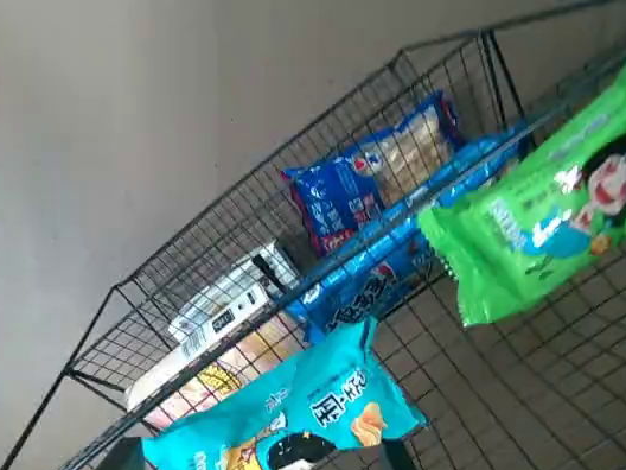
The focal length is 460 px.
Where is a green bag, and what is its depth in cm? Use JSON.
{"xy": [556, 215], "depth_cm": 16.1}
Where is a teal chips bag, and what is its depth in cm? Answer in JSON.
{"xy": [289, 433], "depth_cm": 17.8}
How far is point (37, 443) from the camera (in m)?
0.637
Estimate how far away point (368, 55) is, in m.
0.509
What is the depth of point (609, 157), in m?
0.158
